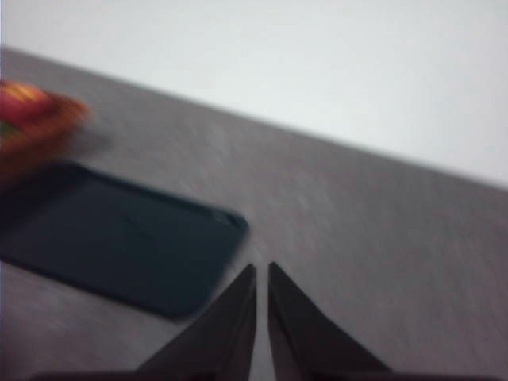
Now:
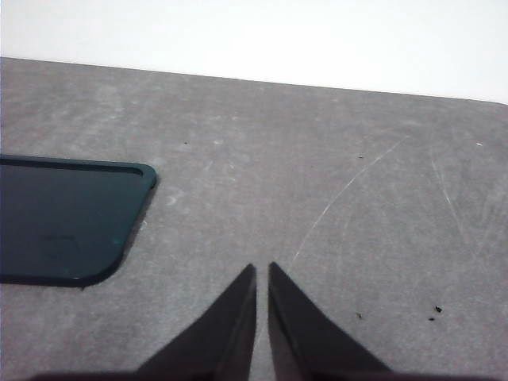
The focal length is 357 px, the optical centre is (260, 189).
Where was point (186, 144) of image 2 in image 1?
[275, 198]
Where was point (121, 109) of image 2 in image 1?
[227, 154]
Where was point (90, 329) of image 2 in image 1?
hidden
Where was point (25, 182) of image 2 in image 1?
[149, 213]
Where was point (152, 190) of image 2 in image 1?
[242, 242]
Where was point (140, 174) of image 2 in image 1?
[234, 224]
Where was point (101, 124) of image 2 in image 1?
[210, 167]
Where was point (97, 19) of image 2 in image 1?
[221, 69]
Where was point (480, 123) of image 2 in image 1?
out of view
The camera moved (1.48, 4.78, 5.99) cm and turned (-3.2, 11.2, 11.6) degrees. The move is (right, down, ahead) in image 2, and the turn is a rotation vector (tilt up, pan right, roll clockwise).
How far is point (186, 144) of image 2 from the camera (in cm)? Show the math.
Same point in image 1: (275, 198)
Lens distortion: small
Corrected for the turn = (275, 198) rotated by (3.2, -11.2, -11.6) degrees = (205, 182)
Disparity in y = 182 - 144 = 38 px
Pixels from centre = 182 - 189 = -7 px
Depth = (focal length * move down - pixels from centre * move ahead) / disparity = (357 * 4.78 - (-7) * 5.99) / 38 = (1706.46 - (-41.93)) / 38 = 1748.39 / 38 = 46.0 cm
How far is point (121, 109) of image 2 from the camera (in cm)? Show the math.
Same point in image 1: (227, 154)
Lens distortion: small
Corrected for the turn = (227, 154) rotated by (3.2, -11.2, -11.6) degrees = (145, 147)
Disparity in y = 147 - 109 = 38 px
Pixels from centre = 147 - 189 = -42 px
Depth = (focal length * move down - pixels from centre * move ahead) / disparity = (357 * 4.78 - (-42) * 5.99) / 38 = (1706.46 - (-251.58)) / 38 = 1958.04 / 38 = 51.5 cm
